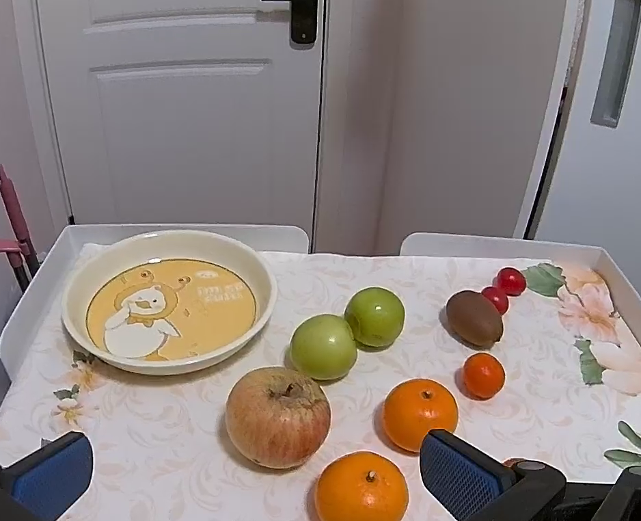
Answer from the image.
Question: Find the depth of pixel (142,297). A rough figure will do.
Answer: About 0.48 m from the camera.

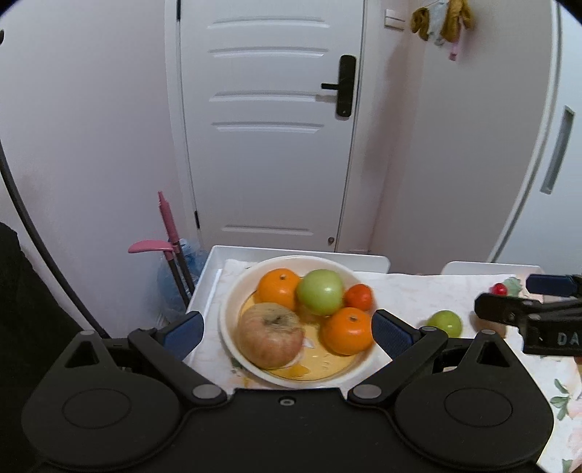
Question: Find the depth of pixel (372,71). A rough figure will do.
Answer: About 0.90 m from the camera.

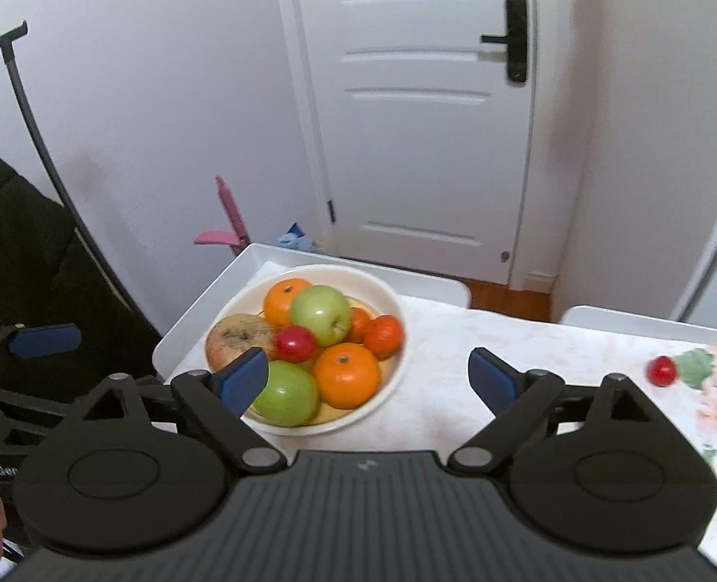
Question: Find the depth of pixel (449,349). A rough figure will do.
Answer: About 0.34 m from the camera.

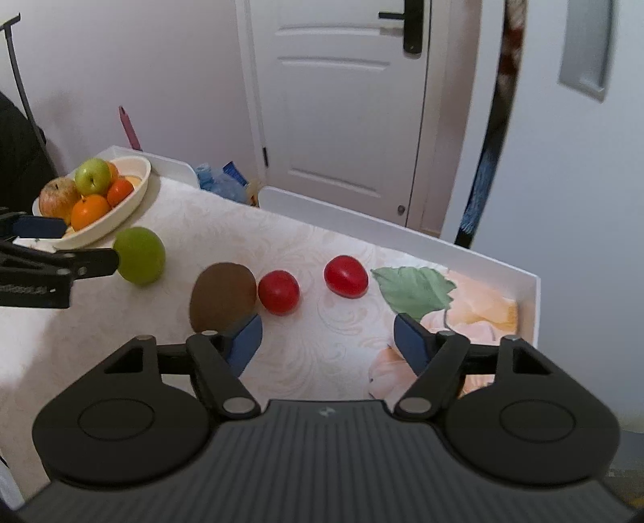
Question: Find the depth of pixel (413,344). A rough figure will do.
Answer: About 0.11 m from the camera.

